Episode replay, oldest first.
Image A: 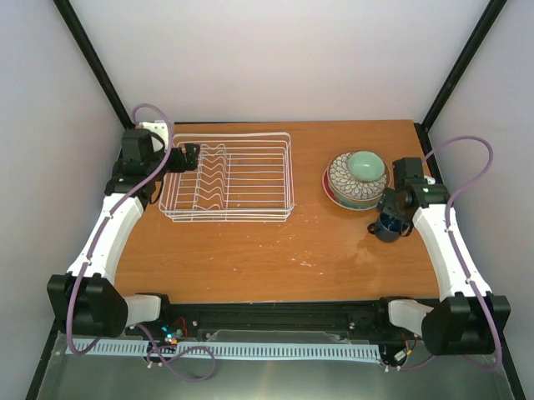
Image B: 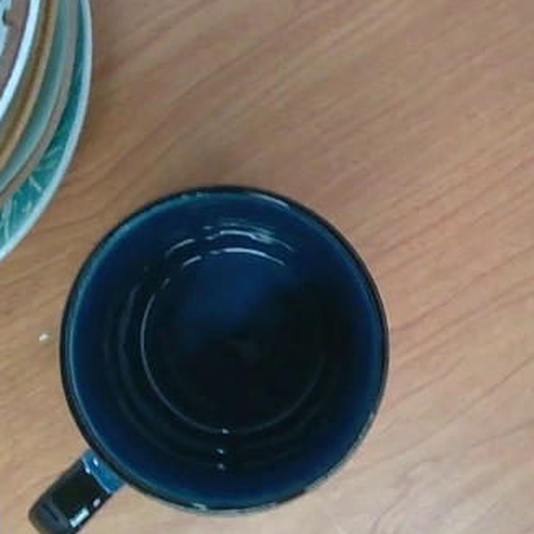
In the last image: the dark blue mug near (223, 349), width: For the dark blue mug near (223, 349), the width is 3.4 inches.
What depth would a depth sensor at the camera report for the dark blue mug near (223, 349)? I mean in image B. The depth at the dark blue mug near (223, 349) is 10.0 inches.
